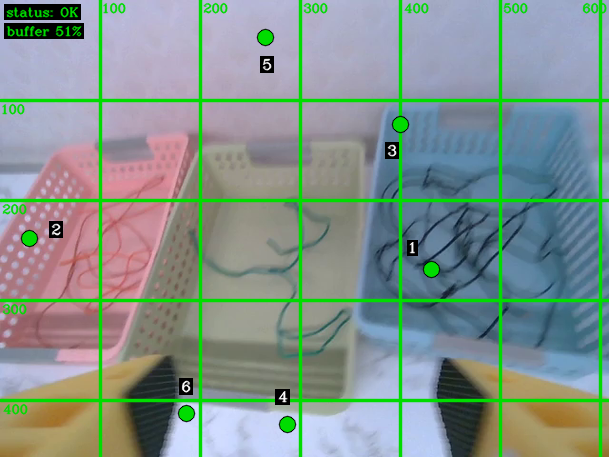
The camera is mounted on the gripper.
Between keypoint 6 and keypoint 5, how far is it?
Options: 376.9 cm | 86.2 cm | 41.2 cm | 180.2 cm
41.2 cm
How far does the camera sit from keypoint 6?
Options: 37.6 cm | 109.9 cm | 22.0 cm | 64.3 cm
37.6 cm
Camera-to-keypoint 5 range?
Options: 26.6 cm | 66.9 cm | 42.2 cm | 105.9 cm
42.2 cm
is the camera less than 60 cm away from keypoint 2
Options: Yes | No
Yes
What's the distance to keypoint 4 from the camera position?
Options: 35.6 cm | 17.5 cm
35.6 cm
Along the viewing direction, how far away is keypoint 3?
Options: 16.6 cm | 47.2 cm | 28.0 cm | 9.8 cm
47.2 cm
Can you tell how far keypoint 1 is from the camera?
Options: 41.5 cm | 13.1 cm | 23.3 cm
41.5 cm
